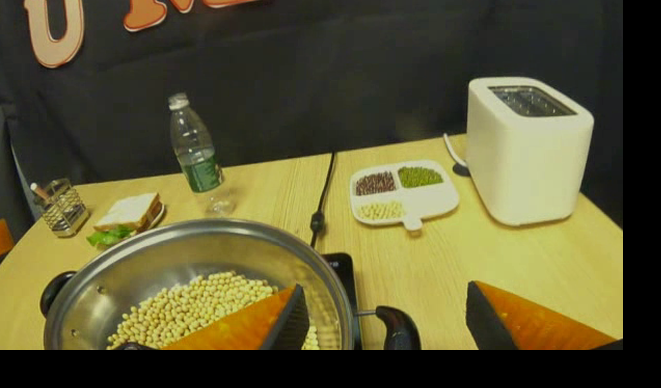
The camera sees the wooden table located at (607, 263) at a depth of 25.6 cm.
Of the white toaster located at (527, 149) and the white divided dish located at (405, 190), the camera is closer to the white toaster.
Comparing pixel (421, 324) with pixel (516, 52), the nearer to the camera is pixel (421, 324).
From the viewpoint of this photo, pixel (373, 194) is 50.5 cm away.
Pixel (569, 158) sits 28.5 cm from the camera.
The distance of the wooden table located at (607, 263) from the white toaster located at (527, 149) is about 19.5 cm.
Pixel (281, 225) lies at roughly 50.7 cm from the camera.
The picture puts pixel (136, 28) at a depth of 61.1 cm.
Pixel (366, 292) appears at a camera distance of 35.0 cm.
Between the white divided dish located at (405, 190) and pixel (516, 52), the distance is 46.0 cm.
